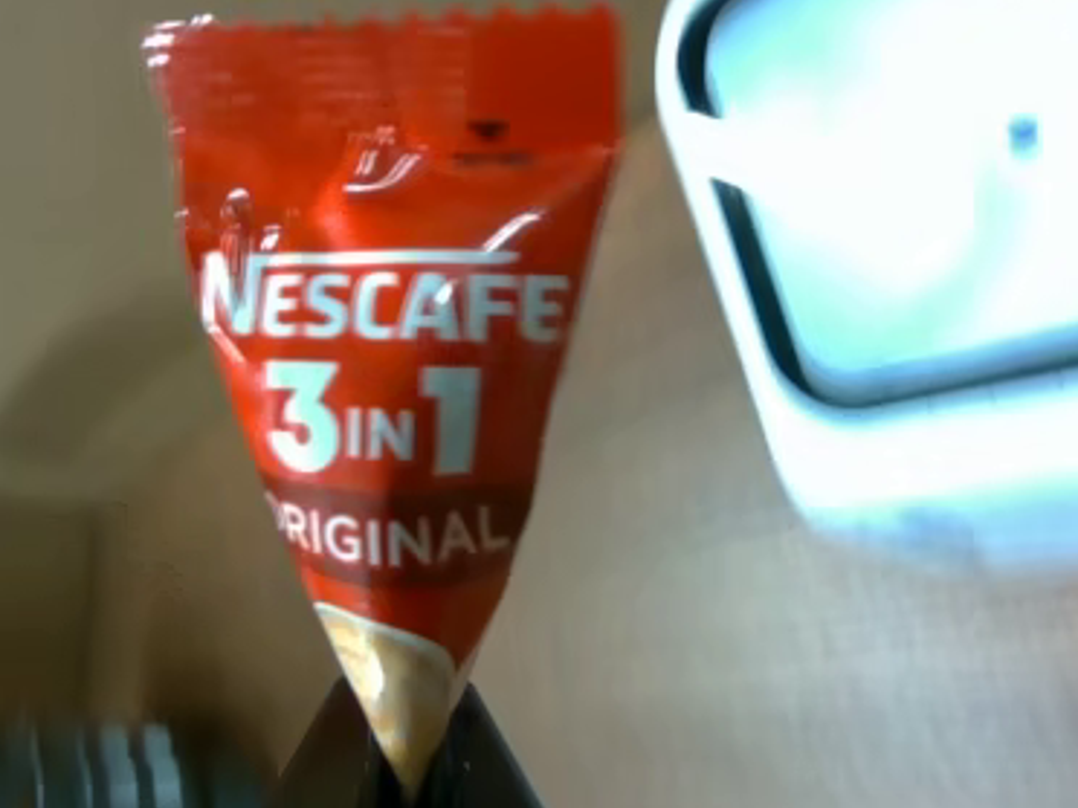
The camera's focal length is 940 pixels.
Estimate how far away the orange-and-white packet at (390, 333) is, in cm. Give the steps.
True size ≈ 6.0 cm
Endpoints: (381, 24), (405, 791)
Apparent size = sqrt((405 - 381)^2 + (791 - 24)^2) = 767 px
Distance from the camera = focal length * true size / apparent size = 940 * 6.0 / 767 = 7.4 cm
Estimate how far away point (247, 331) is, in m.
0.074
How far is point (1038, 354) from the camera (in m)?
0.144
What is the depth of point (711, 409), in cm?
27.6
